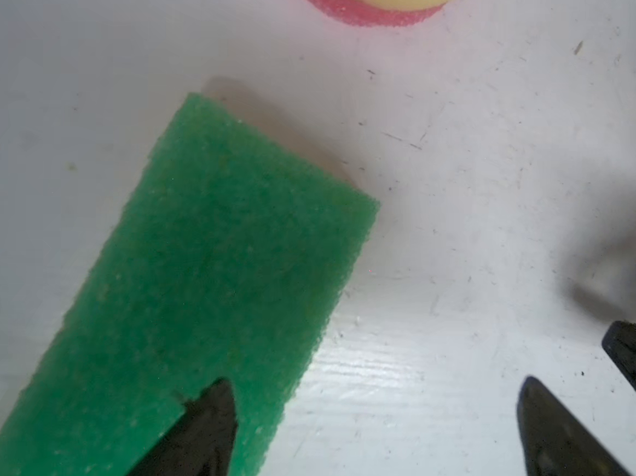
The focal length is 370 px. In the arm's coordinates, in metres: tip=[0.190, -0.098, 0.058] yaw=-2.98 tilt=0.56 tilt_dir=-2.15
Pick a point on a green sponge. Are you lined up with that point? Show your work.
Green sponge: pixel (209, 293)
Spot straight below the gripper: (318, 319)
Gap right in the image ≈ -0.037 m
Gap up in the image ≈ 0.021 m
Image right, in the arm's axes = (cos(yaw), sin(yaw)) = (cos(-2.98), sin(-2.98)) = (-0.987, -0.161)
Image up, in the arm's axes = (-sin(yaw), cos(yaw)) = (0.161, -0.987)
Move = gap right · image right + gap up · image up = -0.037 · (-0.987, -0.161) + 0.021 · (0.161, -0.987) = (0.040, -0.015) m
Goal = tip + move = (0.190, -0.098) + (0.040, -0.015) = (0.230, -0.113) m
Distance to move = √(0.040² + (-0.015)²) = 0.043 m
Lined up (within 0.02 m)? 0.043 ≥ 0.02, so no
